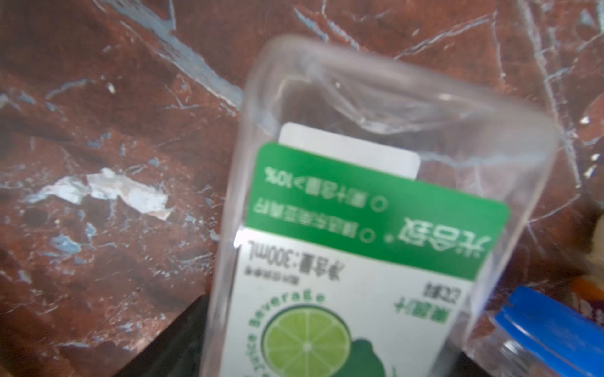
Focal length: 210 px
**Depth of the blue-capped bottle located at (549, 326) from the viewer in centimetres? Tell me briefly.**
The blue-capped bottle located at (549, 326) is at a depth of 7.0 centimetres.

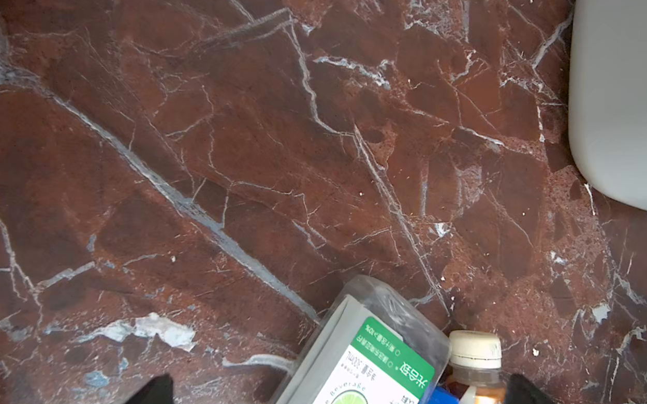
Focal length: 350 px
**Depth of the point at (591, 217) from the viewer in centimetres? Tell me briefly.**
The point at (591, 217) is at a depth of 29.0 centimetres.

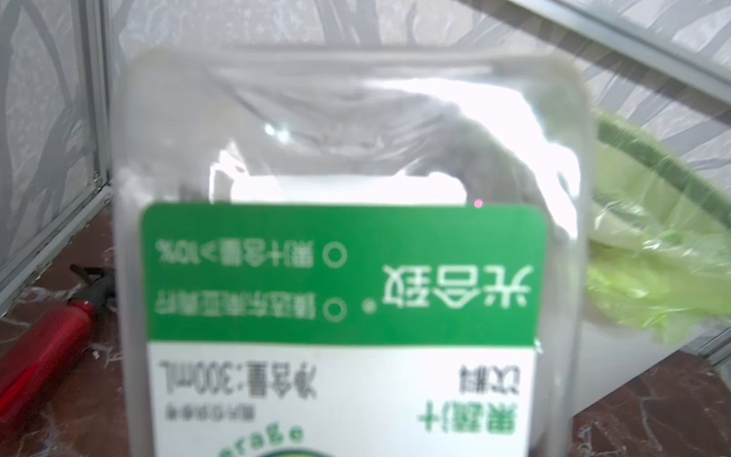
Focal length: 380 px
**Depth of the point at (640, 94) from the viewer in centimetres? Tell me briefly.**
The point at (640, 94) is at a depth of 56.5 centimetres.

